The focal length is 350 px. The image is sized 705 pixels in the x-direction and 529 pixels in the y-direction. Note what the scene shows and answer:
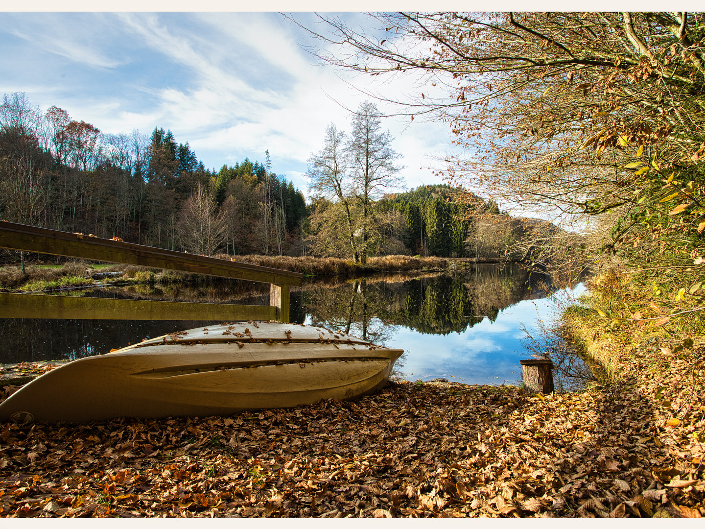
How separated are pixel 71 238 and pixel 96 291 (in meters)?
14.5

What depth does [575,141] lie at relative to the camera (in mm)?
4294

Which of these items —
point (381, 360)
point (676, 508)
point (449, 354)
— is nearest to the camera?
point (676, 508)

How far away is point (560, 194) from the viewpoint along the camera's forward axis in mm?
4721

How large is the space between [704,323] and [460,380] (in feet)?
11.1

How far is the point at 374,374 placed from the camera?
4.07 m

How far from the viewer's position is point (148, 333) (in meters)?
8.45

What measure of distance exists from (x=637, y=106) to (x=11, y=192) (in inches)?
768

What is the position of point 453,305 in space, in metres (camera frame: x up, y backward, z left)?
(-1.71, -14.60, -4.17)

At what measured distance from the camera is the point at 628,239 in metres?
3.33

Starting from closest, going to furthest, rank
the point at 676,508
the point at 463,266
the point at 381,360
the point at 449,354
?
the point at 676,508 → the point at 381,360 → the point at 449,354 → the point at 463,266

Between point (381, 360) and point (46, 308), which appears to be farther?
point (381, 360)

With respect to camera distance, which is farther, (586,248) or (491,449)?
(586,248)

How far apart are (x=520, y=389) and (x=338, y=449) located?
316cm

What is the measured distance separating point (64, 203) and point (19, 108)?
7293 millimetres

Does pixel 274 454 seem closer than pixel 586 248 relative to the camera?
Yes

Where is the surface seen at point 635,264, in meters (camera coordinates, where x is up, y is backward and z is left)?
(0.00, -4.25, -3.37)

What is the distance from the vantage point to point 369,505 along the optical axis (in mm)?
1978

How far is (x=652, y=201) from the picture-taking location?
11.0 ft

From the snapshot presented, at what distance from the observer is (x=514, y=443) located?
272 centimetres

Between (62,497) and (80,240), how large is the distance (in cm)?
187

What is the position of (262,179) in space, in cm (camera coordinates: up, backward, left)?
(1201, -4946, 1274)

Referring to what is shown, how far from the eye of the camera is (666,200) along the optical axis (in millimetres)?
2109
